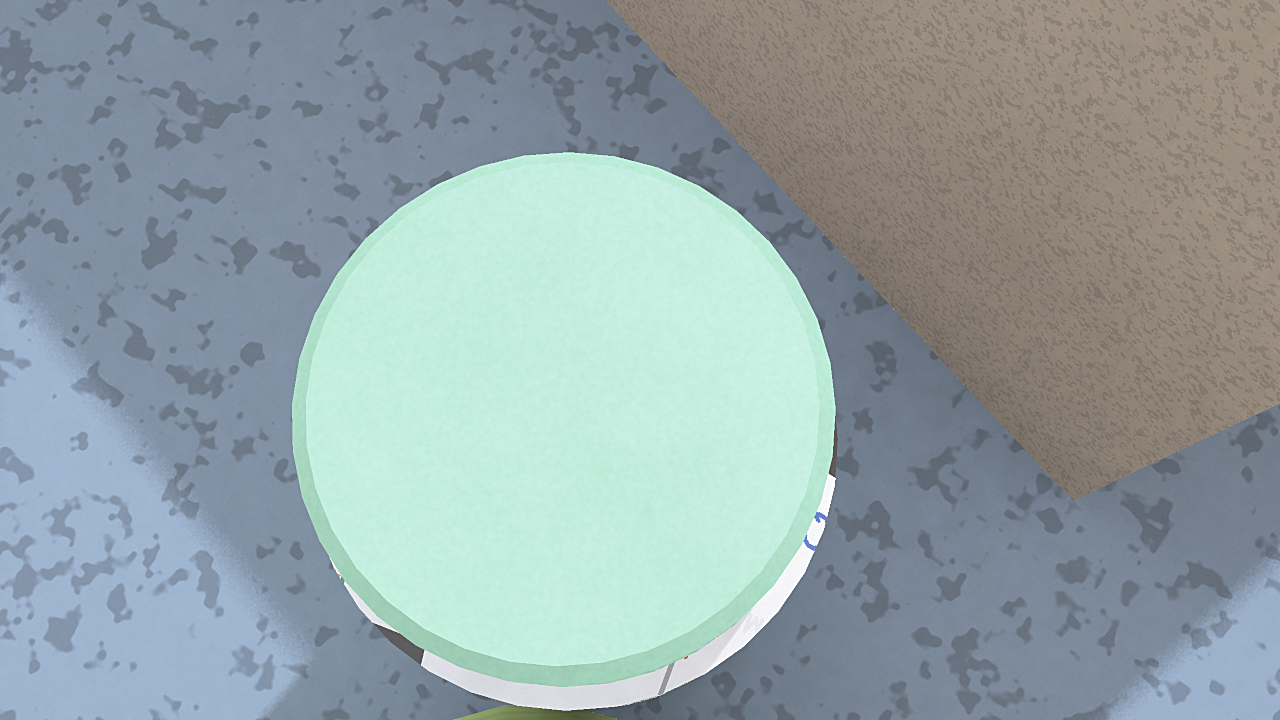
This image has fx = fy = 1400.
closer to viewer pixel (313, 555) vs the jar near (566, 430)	the jar near (566, 430)
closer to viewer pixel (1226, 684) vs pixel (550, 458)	pixel (550, 458)
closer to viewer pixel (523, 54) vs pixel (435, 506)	pixel (435, 506)
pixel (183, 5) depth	33.0 centimetres
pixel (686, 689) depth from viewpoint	29.2 centimetres
